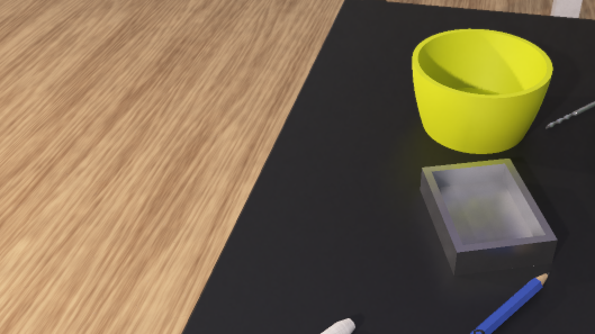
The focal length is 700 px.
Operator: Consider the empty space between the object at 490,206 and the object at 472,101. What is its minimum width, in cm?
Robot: 2.7
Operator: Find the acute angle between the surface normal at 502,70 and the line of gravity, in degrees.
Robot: 78
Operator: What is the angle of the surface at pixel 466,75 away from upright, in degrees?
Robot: 14
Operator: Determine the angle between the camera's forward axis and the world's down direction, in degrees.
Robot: 52
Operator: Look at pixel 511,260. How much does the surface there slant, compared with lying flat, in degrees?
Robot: 90
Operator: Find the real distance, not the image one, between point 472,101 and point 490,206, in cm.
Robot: 7.7
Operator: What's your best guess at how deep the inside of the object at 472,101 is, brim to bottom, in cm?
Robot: 5.0
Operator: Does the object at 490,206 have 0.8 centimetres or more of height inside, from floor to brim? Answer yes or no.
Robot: Yes.
